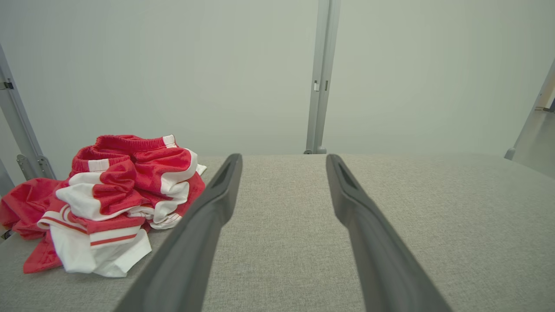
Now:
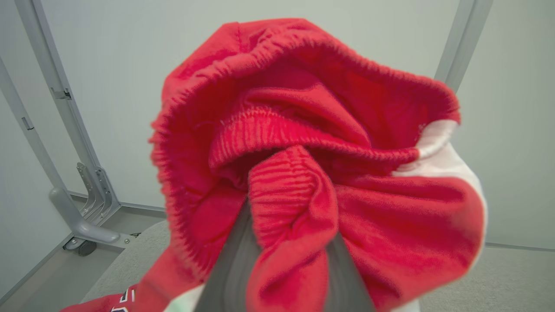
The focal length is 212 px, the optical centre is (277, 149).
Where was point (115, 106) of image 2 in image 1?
[57, 92]
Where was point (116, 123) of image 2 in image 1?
[59, 109]
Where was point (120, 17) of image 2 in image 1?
[62, 12]
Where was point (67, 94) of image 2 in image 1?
[9, 85]
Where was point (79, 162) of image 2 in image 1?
[19, 154]
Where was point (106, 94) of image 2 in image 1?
[48, 81]
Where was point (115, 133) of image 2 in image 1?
[58, 119]
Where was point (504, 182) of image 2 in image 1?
[381, 122]
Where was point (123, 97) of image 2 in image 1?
[66, 82]
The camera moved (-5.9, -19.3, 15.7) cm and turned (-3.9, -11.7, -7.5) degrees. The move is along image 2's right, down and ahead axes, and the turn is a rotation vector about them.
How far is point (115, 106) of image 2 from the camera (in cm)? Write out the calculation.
Same point in image 1: (57, 92)
Lens distortion: too large to triangulate
Depth by eye ~ 62.4 cm
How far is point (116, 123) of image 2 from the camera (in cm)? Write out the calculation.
Same point in image 1: (59, 109)
Lens distortion: too large to triangulate
Depth by eye ~ 65.1 cm
